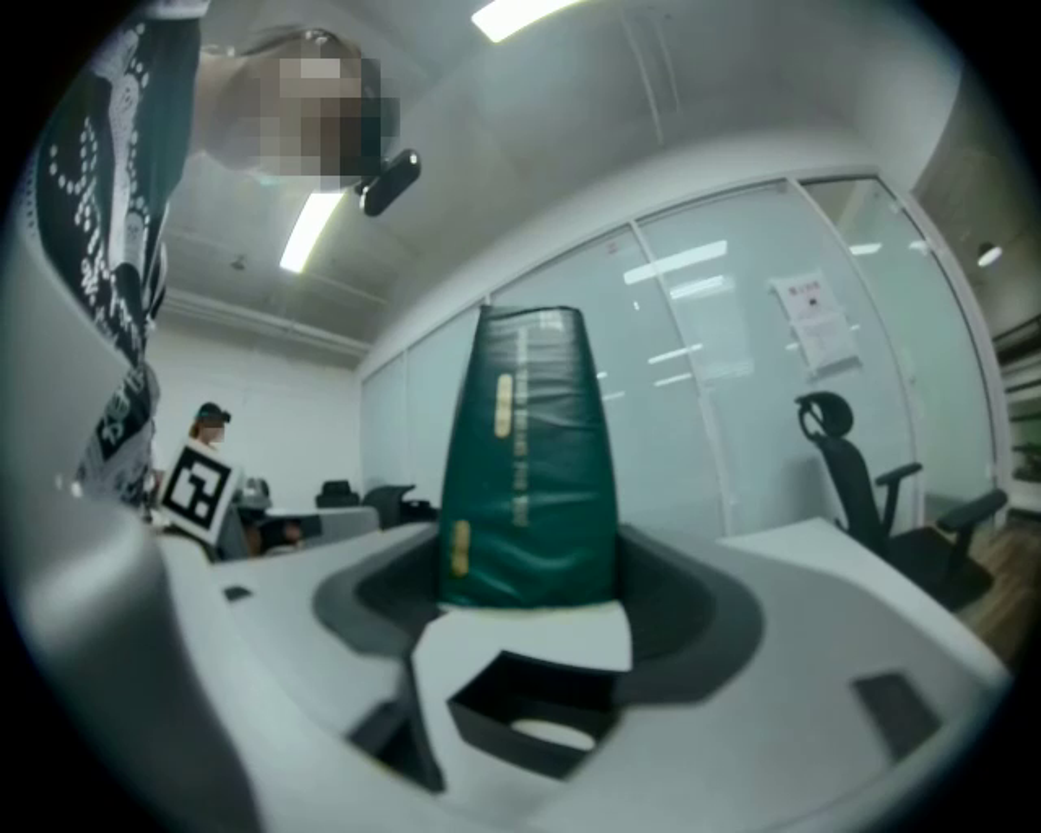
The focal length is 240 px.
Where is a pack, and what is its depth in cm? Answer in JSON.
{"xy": [532, 464], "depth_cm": 9.2}
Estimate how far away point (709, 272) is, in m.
0.941
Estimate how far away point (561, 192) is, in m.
1.490
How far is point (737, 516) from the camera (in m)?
0.784
